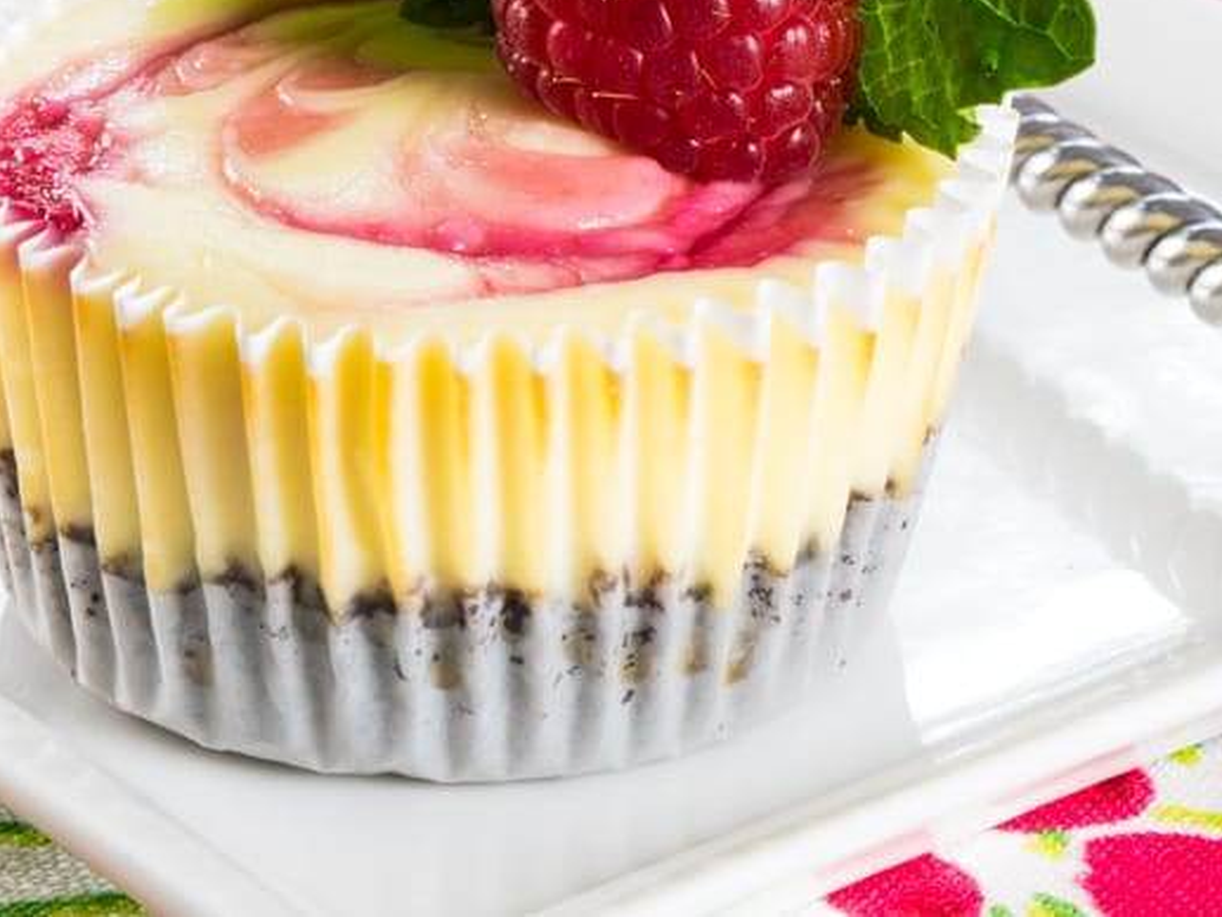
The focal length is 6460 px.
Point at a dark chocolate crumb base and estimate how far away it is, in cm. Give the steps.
Position in the image: (447, 658)
Edges: (27, 622), (845, 658)
Size in the image = √((845 − 27)² + (658 − 622)²) = 819 px
Physical size ≈ 5.2 cm
Depth = focal length × physical size / size in the image = 6460 × 5.2 / 819 = 41.0 cm
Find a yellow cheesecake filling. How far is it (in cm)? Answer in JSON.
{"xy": [419, 306], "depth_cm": 40.5}
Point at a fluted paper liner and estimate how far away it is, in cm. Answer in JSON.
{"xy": [450, 490], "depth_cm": 40.6}
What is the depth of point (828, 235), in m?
0.42
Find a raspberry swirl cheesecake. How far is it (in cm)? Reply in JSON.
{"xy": [485, 270], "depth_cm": 41.0}
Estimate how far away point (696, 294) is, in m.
0.41
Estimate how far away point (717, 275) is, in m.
0.41
